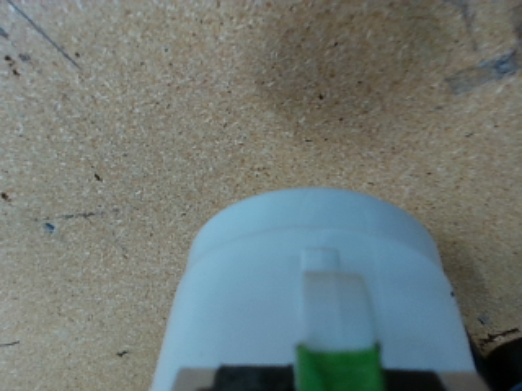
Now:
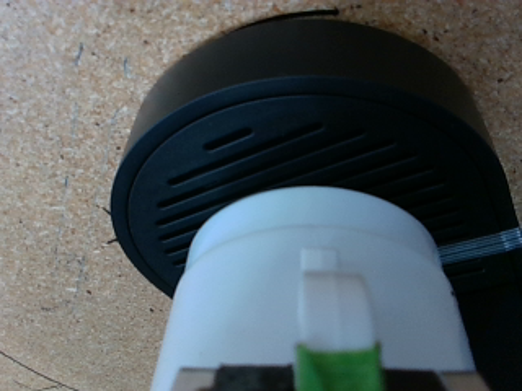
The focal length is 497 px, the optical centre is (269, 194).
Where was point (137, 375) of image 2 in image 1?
out of view
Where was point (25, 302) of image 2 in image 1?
out of view
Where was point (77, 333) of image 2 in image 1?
out of view
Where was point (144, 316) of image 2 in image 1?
out of view
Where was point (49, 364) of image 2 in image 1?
out of view
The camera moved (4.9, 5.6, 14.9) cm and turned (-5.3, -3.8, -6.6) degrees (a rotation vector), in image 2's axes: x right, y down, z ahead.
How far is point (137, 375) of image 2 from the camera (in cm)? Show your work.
Match in image 1: out of view, so can't triangulate
Depth ~ 30.6 cm
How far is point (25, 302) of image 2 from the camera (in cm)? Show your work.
Match in image 1: out of view, so can't triangulate
Depth ~ 24.8 cm
